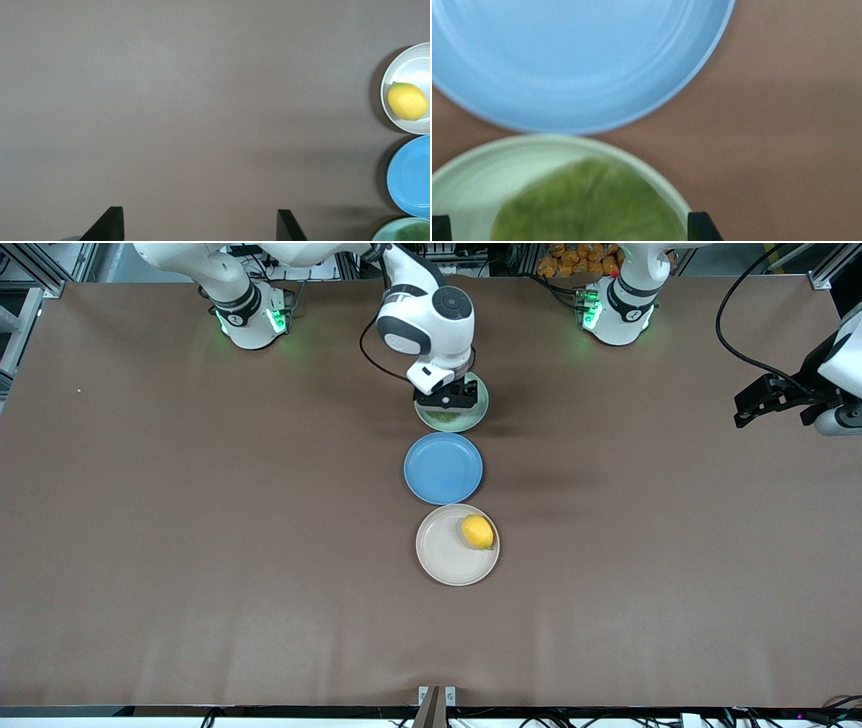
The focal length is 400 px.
The remaining forward travel before the fingers are even with the lettuce at x=587, y=236 is 7.2 centimeters.
Counting only the direction the gripper points, the mint green plate at x=462, y=192 is ahead of the jaw tips by 7.4 centimeters.
Relative to where the gripper currently aims, the lettuce at x=587, y=236 lies 0.5 centimeters to the right and 4.8 centimeters down.
Laterally, the mint green plate at x=462, y=192 lies away from the gripper tips by 7.0 centimeters to the left.
